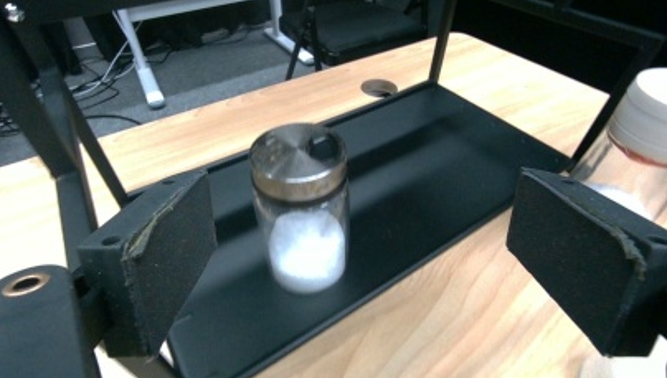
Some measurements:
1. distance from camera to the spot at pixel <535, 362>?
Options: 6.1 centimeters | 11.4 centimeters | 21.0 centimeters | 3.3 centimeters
21.0 centimeters
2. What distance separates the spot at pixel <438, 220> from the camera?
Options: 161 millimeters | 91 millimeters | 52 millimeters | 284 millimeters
284 millimeters
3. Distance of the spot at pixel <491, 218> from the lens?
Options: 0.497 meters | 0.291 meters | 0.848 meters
0.291 meters
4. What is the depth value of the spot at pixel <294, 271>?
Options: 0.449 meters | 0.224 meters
0.224 meters
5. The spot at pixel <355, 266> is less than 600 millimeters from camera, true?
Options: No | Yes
Yes
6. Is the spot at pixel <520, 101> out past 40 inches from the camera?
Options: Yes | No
No
